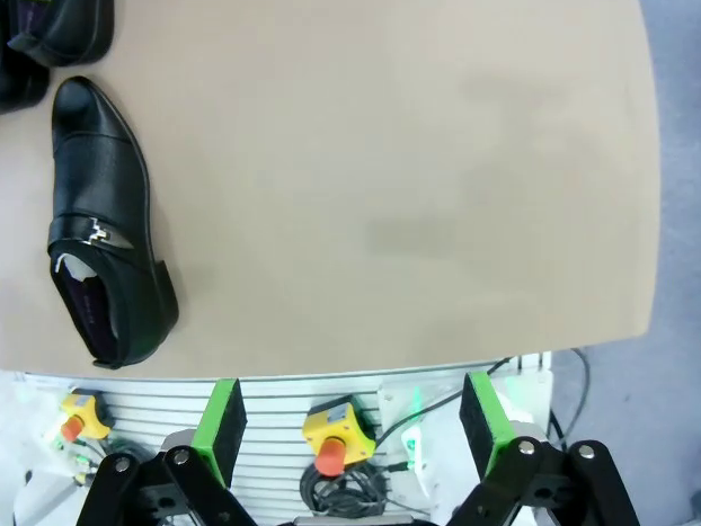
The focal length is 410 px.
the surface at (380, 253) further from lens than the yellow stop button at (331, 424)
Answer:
nope
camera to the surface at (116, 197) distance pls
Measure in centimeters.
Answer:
roughly 30.4 centimeters
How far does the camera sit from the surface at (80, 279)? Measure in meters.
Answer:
roughly 0.306 meters
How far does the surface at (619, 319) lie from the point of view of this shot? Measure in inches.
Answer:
roughly 13.1 inches
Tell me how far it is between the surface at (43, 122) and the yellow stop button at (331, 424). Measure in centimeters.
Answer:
roughly 50.8 centimeters
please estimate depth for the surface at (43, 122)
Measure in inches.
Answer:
roughly 13.2 inches
